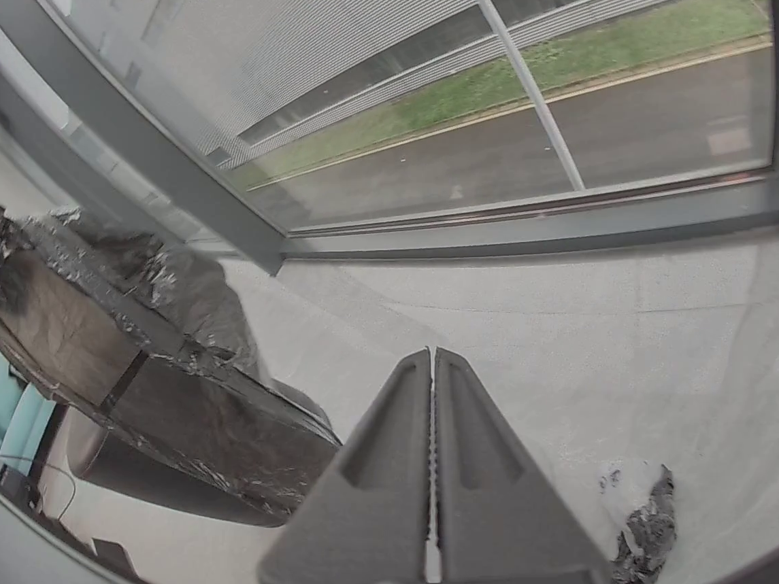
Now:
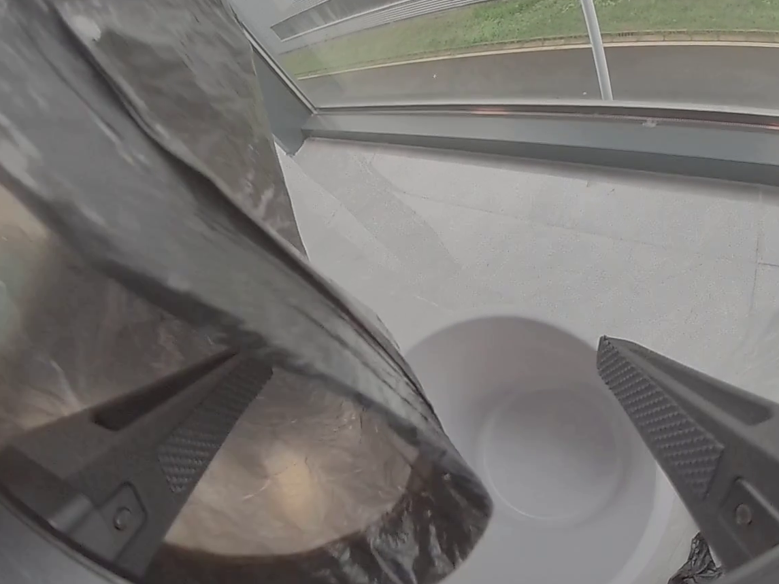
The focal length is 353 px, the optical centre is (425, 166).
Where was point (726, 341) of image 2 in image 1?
[617, 376]
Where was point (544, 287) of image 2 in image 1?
[478, 358]
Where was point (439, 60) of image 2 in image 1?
[375, 190]
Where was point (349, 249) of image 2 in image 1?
[332, 352]
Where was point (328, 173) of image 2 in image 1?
[308, 290]
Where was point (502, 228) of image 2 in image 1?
[444, 317]
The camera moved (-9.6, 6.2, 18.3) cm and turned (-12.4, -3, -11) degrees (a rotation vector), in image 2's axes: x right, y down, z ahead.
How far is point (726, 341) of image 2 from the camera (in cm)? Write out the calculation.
In image 1: (617, 376)
Lens distortion: too large to triangulate
Depth by eye ≈ 30.9 cm
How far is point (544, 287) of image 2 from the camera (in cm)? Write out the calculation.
In image 1: (478, 358)
Lens distortion: too large to triangulate
Depth by eye ≈ 47.3 cm
